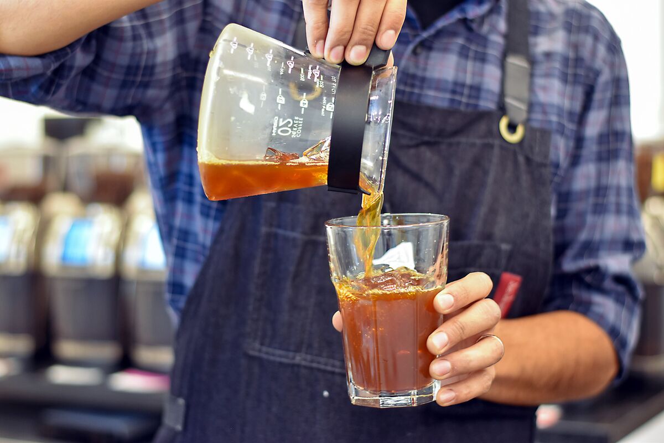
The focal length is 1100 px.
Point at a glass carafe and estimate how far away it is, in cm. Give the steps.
Location: (279, 118)
Opposite edges: (200, 109), (389, 130)
Size in pixels = √((389 − 200)² + (130 − 109)²) = 190 px
Physical size ≈ 12.4 cm
Depth = focal length × physical size / size in pixels = 1100 × 12.4 / 190 = 71.8 cm
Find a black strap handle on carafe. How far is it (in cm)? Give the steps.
Location: (348, 117)
Opposite edges: (345, 192), (351, 64)
Size in pixels = √((351 − 345)² + (192 − 64)²) = 128 px
Physical size ≈ 8.1 cm
Depth = focal length × physical size / size in pixels = 1100 × 8.1 / 128 = 69.6 cm
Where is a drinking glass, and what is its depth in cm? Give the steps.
Location: (389, 304)
Opposite edges: (388, 406), (390, 214)
Size in pixels = √((390 − 388)² + (406 − 214)²) = 192 px
Physical size ≈ 13.1 cm
Depth = focal length × physical size / size in pixels = 1100 × 13.1 / 192 = 75.1 cm
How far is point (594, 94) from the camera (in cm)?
101.8
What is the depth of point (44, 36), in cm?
76.3
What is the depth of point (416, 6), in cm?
95.8
